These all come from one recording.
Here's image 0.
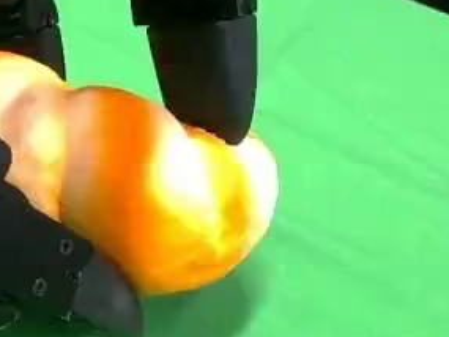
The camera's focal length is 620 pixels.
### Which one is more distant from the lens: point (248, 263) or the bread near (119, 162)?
point (248, 263)

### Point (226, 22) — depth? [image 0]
136 mm

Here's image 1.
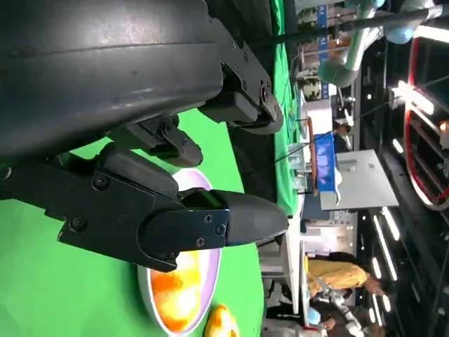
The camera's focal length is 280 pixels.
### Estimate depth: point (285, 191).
1078 mm

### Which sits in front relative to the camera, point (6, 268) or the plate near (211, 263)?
point (6, 268)

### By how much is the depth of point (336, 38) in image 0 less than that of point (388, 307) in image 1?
4825 mm

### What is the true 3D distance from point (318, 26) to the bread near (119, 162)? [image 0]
303 mm

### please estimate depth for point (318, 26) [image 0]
402 mm

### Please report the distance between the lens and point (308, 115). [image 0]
290 mm

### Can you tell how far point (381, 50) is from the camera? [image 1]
5559 mm

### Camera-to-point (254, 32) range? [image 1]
834 mm

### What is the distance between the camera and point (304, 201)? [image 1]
1807 mm

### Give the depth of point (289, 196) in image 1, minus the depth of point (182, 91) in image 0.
943 mm

